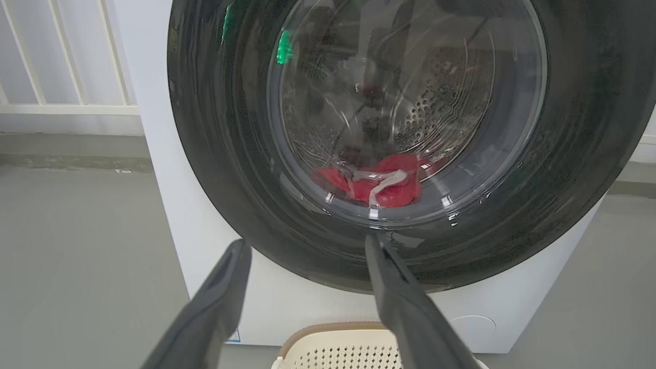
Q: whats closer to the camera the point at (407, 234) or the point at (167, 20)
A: The point at (167, 20).
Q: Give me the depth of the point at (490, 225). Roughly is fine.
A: 14 inches.
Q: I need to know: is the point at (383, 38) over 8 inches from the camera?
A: Yes.
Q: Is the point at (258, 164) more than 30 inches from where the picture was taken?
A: No.
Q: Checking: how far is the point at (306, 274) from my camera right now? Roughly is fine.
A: 15 inches.
